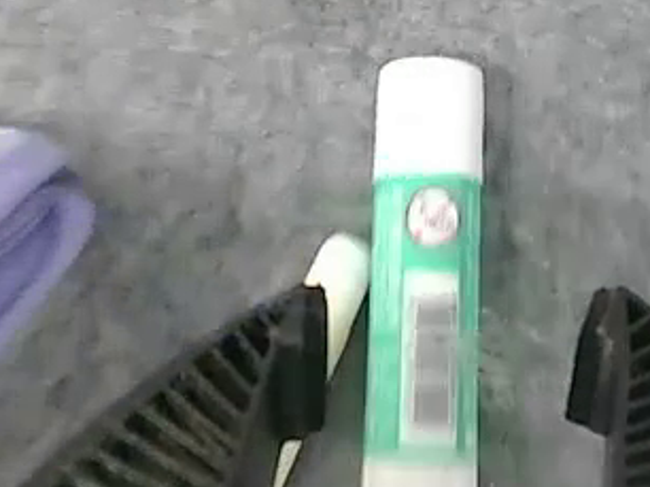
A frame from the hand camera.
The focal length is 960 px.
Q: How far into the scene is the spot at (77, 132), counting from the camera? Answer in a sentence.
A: I'd say 19.9 centimetres.
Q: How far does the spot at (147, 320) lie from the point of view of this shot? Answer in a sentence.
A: It's roughly 18.9 centimetres from the lens.
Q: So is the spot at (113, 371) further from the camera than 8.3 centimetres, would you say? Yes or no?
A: Yes
